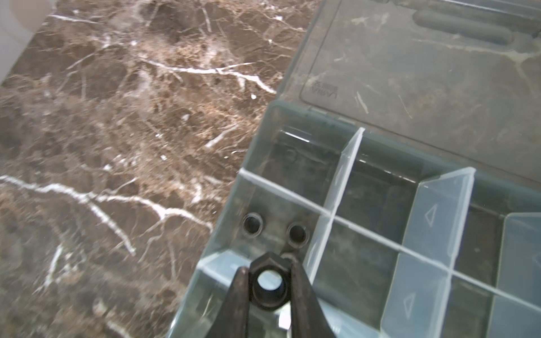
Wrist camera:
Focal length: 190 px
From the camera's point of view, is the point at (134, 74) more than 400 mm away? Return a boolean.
false

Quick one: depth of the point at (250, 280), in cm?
8.8 cm

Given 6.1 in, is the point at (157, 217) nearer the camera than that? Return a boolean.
false

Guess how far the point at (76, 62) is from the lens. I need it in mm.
263 mm

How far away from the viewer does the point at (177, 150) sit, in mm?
216 mm

